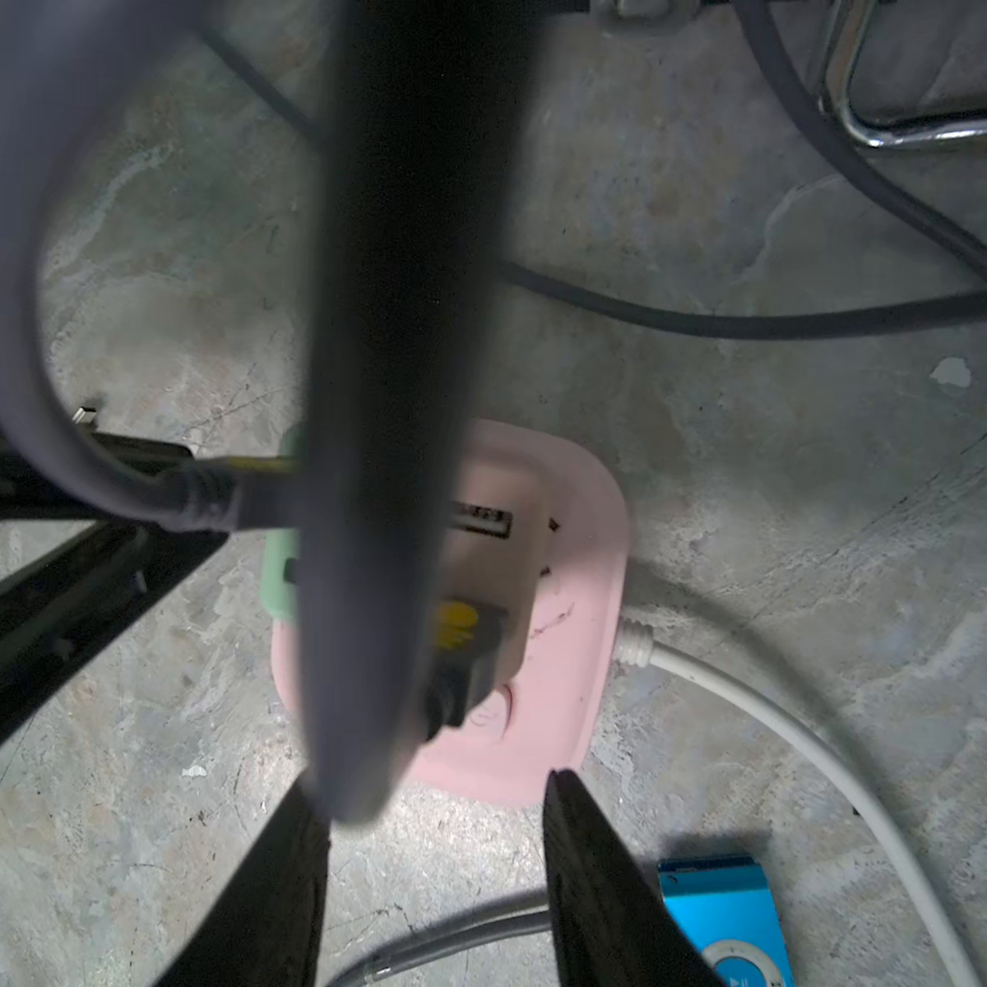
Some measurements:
Would lining up on the pink power strip mean heading right? Yes or no? yes
Robot, how far forward along the gripper's pointing direction is the pink power strip from your fingertips? Roughly is fine. 4 centimeters
